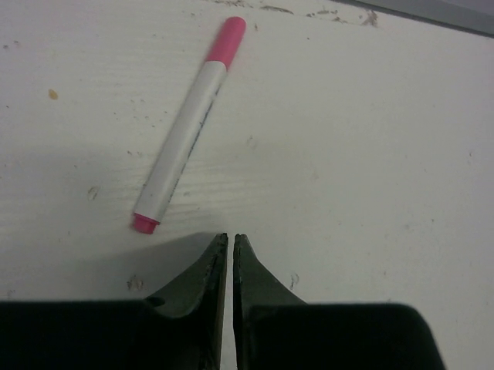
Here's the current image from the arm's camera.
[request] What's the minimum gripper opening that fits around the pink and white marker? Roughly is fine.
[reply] I'd put it at 13 mm.
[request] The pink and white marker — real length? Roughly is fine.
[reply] Estimated 123 mm.
